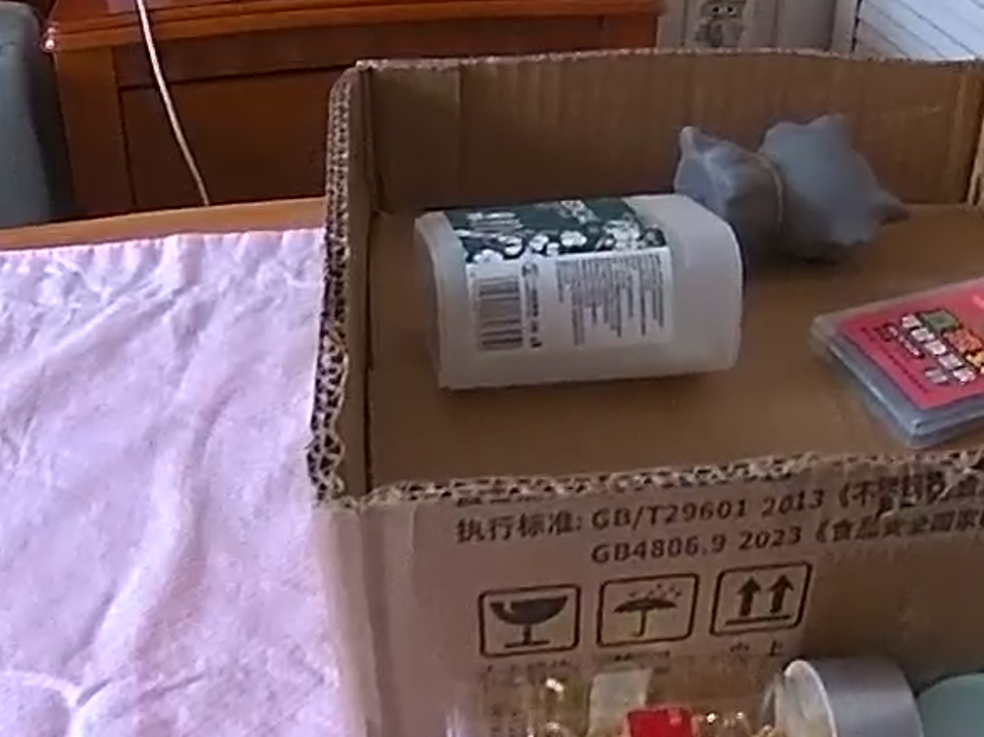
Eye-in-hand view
Operator: If this photo were turned upside down, would the white bottle at (574, 290) show up to the right or left of the grey toy?
Robot: Right
Operator: Is a small leftward camera yaw a good way to centre the cardboard box at (804, 560)?
Robot: No
Operator: Which direction, right or left as seen in the image, should the grey toy be nudged to get it farther from the white bottle at (574, 290)?
Robot: Right
Operator: Pushing it away from the image centre, which direction does the pink card case at (973, 360) go: right or left?
Robot: Right
Operator: The cardboard box at (804, 560) would fall on which page of a book spread, left or right, if the image is printed as-is?
Robot: Right
